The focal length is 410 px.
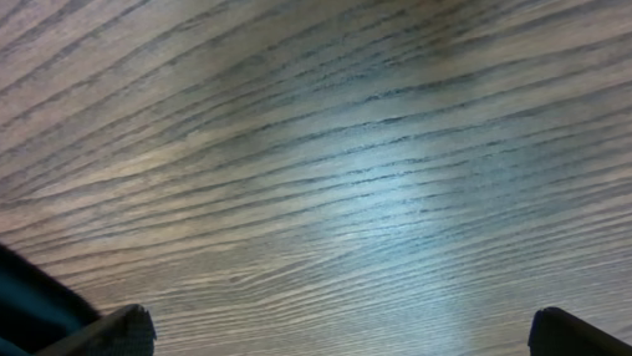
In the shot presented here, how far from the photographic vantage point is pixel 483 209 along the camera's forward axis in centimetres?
15.2

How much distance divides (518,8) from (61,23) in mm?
135

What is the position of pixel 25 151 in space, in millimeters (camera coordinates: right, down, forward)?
(-110, -10, 159)

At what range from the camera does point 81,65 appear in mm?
135

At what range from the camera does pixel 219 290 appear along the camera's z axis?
0.655ft

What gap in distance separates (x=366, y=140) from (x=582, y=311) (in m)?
0.140

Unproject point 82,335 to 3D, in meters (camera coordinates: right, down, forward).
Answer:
(-0.043, 0.029, 0.077)

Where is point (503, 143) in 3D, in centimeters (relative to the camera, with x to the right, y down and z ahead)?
(6.4, -1.2, 13.4)

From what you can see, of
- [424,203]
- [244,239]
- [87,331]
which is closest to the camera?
[87,331]

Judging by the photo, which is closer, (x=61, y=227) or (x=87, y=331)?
(x=87, y=331)

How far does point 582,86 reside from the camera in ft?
0.391

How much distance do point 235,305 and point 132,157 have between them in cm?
9.3

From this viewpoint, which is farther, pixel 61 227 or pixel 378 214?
pixel 61 227

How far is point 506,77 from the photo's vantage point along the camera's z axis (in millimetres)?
121

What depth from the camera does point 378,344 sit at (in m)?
0.214

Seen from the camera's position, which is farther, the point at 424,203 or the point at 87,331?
the point at 424,203

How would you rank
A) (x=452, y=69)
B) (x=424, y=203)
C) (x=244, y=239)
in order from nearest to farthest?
(x=452, y=69), (x=424, y=203), (x=244, y=239)

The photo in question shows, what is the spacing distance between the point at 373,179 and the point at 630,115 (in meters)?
0.086

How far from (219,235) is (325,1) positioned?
107 millimetres

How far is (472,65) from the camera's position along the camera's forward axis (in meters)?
0.120

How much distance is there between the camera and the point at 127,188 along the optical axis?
16.5 centimetres

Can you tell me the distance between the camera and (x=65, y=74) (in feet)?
0.451

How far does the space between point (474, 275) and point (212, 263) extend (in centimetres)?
11.9
